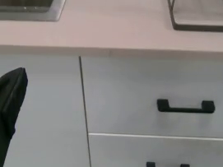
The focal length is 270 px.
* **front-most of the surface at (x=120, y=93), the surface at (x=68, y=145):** the surface at (x=120, y=93)
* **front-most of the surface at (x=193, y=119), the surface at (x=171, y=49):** the surface at (x=171, y=49)
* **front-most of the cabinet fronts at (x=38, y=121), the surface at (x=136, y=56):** the surface at (x=136, y=56)
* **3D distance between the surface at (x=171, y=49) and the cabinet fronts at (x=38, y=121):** 0.290 m
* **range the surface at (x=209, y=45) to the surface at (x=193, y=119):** 0.177 m
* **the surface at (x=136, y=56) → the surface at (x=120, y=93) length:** 0.096 m
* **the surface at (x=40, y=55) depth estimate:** 0.392 m
